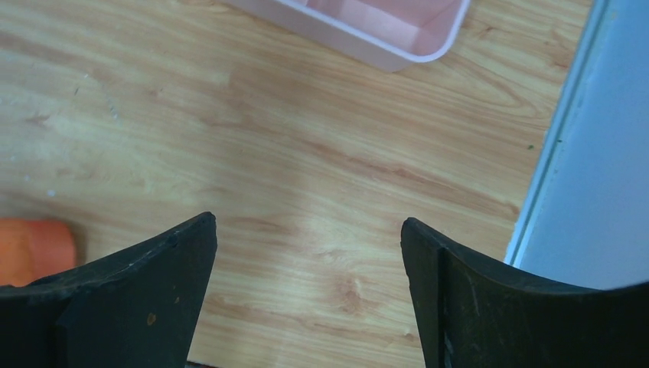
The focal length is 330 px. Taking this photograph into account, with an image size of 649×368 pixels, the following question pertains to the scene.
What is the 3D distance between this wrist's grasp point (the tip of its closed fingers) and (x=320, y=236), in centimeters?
20.3

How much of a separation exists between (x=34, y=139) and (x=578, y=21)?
1.888ft

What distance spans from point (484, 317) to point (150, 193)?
0.33m

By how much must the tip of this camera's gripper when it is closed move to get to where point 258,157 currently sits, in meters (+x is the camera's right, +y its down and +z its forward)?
(-0.058, -0.043, 0.186)

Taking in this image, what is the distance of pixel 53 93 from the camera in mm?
313

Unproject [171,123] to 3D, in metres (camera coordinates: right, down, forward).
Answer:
(-0.149, -0.059, 0.325)

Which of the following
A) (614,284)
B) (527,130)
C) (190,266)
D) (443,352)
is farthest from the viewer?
(527,130)

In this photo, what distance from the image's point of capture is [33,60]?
30.9 cm

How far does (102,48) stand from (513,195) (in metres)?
0.45

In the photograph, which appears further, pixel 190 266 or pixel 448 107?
pixel 448 107

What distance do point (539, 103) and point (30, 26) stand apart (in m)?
0.52

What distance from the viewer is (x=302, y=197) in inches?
13.50

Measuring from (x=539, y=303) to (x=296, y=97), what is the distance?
1.002 ft

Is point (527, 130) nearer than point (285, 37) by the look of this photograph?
No

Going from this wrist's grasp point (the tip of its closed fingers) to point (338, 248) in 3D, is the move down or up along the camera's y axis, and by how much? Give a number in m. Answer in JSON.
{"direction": "down", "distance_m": 0.052}

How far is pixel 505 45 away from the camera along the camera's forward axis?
0.35 metres

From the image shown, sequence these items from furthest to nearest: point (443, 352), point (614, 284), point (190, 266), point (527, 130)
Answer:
point (527, 130) → point (614, 284) → point (190, 266) → point (443, 352)

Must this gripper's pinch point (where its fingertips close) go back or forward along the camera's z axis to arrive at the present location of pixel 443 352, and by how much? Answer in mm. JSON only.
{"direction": "back", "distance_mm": 54}

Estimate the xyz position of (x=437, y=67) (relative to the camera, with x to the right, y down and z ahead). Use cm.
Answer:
(12.2, -12.1, 34.3)

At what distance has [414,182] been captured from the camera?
1.155ft

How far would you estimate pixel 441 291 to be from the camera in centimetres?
9.7

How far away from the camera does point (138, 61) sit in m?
0.32

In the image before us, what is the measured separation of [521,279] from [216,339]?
34.8cm

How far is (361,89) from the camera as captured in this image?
1.110 ft

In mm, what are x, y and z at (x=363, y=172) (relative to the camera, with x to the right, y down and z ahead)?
(45, -10, 346)

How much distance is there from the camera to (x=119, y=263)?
3.47 inches
